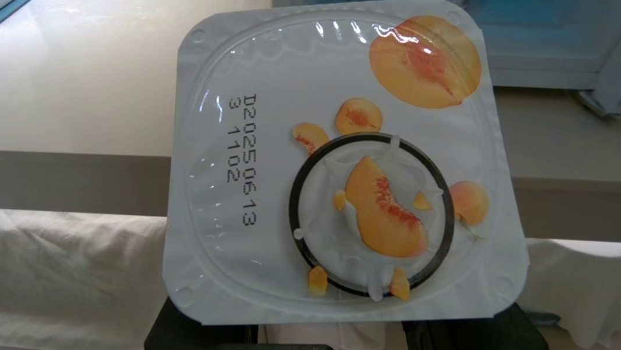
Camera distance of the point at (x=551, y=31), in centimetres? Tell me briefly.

I'd estimate 46.0 centimeters.

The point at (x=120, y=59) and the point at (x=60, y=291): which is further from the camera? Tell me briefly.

the point at (x=60, y=291)

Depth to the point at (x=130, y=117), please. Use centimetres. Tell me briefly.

40.7 centimeters or so.

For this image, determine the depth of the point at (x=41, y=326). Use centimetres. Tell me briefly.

About 72.0 centimeters from the camera.

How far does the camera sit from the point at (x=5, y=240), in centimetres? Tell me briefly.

68.7 centimeters or so.

